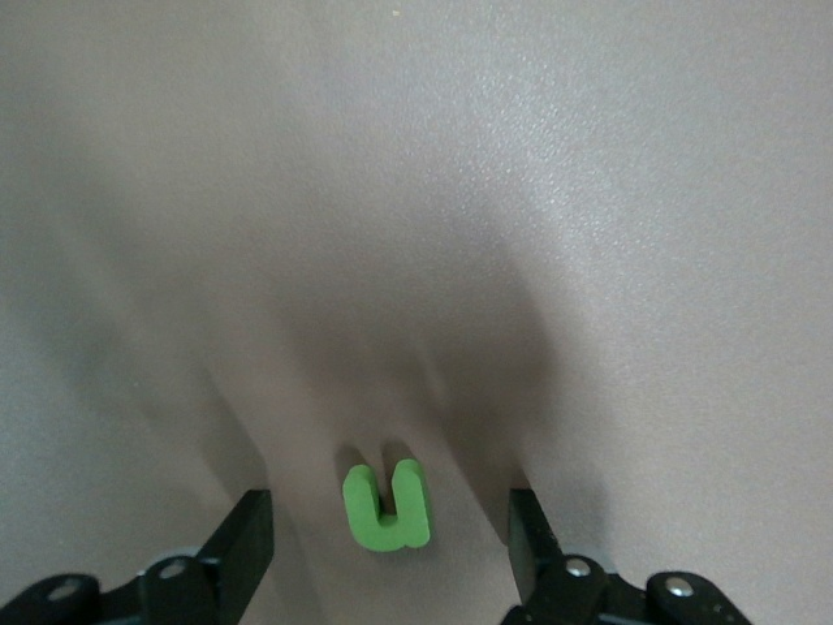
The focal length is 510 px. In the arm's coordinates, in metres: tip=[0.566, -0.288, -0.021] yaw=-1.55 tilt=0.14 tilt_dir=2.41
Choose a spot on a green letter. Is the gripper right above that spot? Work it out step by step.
Green letter: pixel (385, 531)
Where the gripper would land: (388, 508)
Offset right in the image ≈ 0.001 m
Offset up in the image ≈ 0.001 m
Image right, in the arm's axes = (cos(yaw), sin(yaw)) = (cos(-1.55), sin(-1.55)) = (0.021, -1.000)
Image up, in the arm's axes = (-sin(yaw), cos(yaw)) = (1.000, 0.021)
Move = offset right * image right + offset up * image up = 0.001 * (0.021, -1.000) + 0.001 * (1.000, 0.021) = (0.001, -0.001) m
New position = tip + move = (0.566, -0.288) + (0.001, -0.001) = (0.567, -0.289) m
Length of the move = sqrt(0.001^2 + (-0.001)^2) = 0.001 m
Lined up (within 0.02 m)? 0.001 < 0.02, so yes
